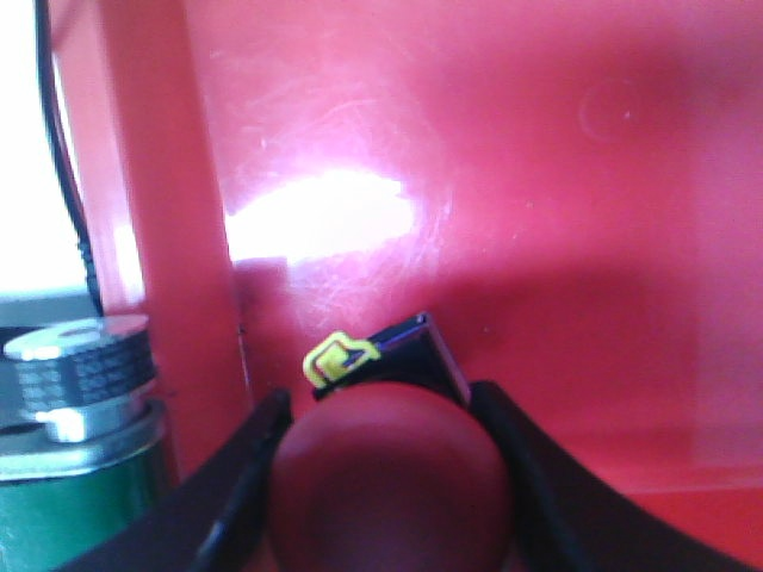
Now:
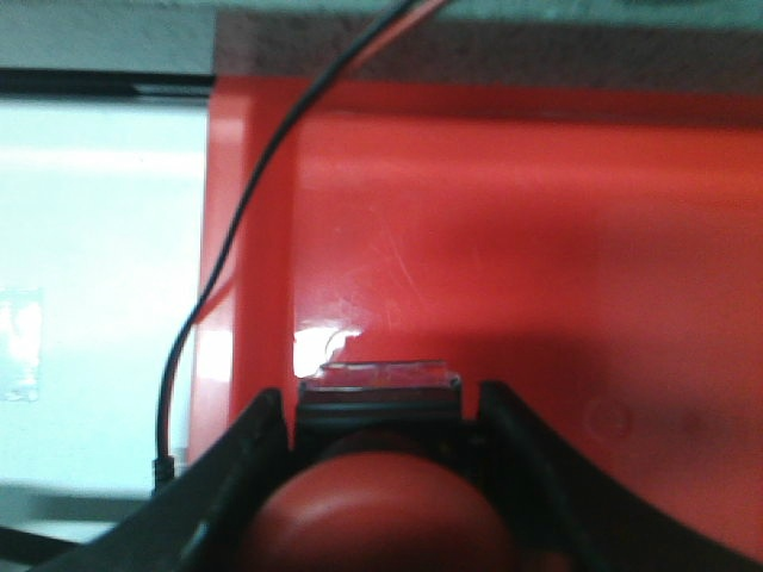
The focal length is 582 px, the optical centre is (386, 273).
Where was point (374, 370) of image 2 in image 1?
moved
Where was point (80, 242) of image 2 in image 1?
out of view
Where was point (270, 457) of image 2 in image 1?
on the gripper
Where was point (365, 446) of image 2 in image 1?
on the gripper
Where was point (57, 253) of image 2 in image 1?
out of view
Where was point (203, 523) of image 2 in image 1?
on the gripper
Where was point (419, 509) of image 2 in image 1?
moved
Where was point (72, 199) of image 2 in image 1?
out of view
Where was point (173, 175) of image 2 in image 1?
out of view
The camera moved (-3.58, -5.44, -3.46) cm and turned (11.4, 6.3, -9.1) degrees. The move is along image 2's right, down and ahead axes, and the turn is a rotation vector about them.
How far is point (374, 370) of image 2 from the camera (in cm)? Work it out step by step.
Match in image 1: it moved, so can't triangulate
Depth ≈ 11.4 cm
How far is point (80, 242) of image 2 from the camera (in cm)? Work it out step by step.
Match in image 1: out of view, so can't triangulate
Depth ≈ 20.4 cm
